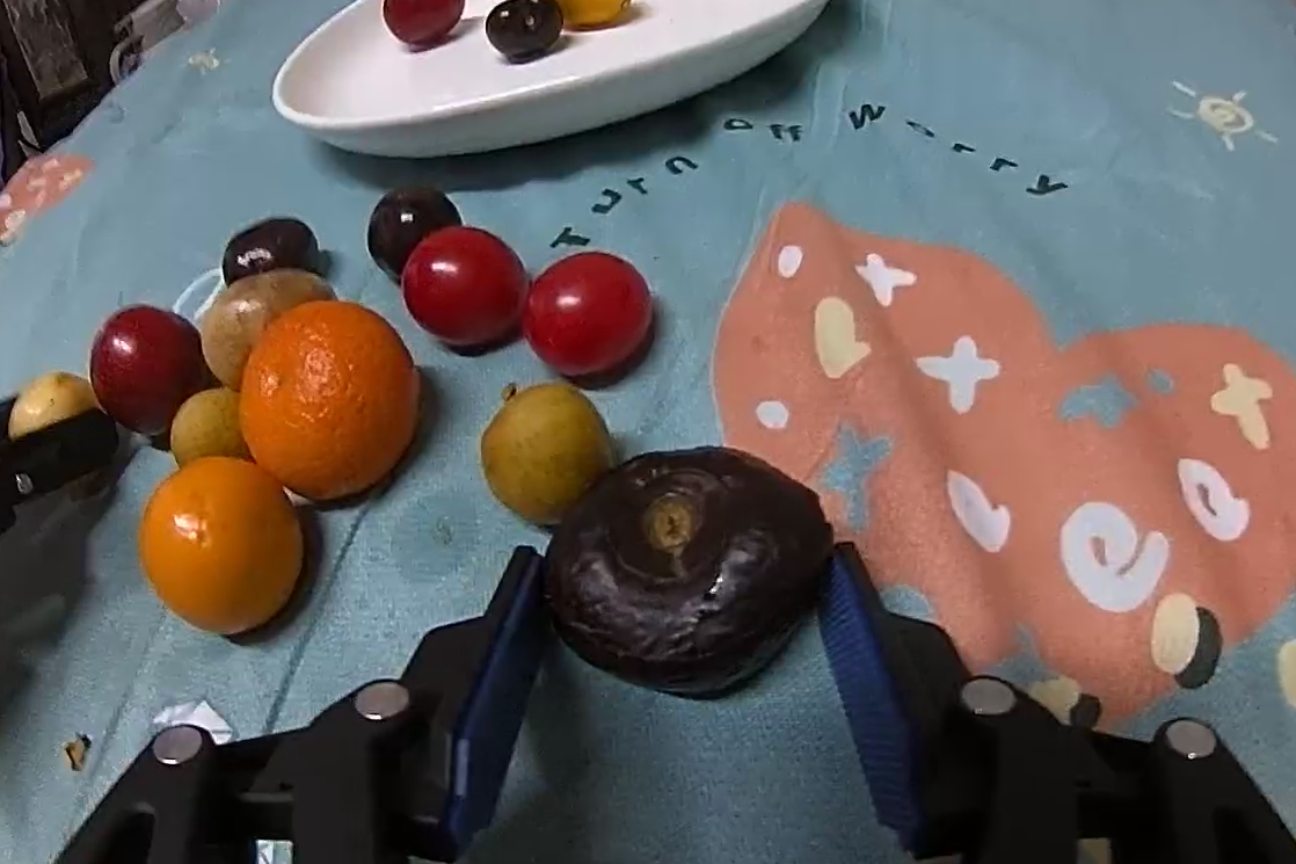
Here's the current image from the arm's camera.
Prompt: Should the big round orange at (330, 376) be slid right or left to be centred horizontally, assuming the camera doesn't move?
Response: right

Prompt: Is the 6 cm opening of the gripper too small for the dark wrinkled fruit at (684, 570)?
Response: nope

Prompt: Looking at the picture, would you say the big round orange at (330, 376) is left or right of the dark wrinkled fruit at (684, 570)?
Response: left

